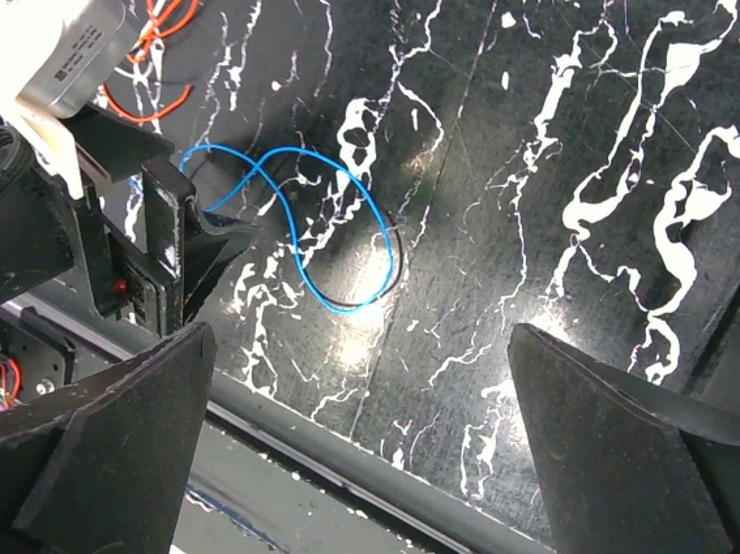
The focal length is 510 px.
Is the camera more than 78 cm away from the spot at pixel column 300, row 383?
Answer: no
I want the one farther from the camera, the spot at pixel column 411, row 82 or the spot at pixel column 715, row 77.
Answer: It would be the spot at pixel column 411, row 82.
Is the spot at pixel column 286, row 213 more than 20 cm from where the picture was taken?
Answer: yes
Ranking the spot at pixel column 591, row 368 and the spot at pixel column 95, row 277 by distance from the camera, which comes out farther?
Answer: It would be the spot at pixel column 95, row 277.
